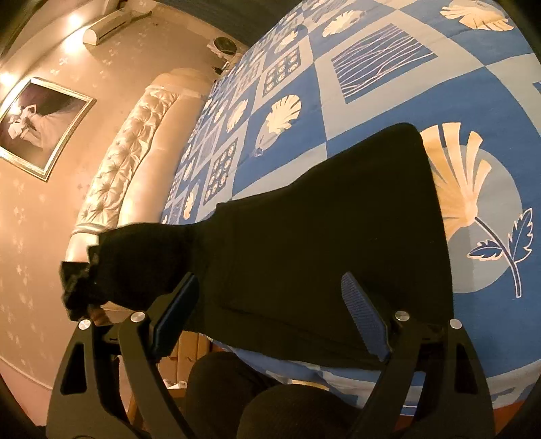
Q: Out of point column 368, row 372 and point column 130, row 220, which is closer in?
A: point column 368, row 372
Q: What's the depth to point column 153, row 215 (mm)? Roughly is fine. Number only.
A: 1074
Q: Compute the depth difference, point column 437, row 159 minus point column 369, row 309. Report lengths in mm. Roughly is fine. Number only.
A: 46
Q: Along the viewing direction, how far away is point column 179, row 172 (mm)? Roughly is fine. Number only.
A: 1140
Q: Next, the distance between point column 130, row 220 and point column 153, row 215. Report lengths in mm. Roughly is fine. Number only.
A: 143
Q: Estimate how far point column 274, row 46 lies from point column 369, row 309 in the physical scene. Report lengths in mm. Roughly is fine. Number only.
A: 923
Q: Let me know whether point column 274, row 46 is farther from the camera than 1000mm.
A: no
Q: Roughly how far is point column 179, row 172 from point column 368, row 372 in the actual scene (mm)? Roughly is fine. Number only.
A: 1260
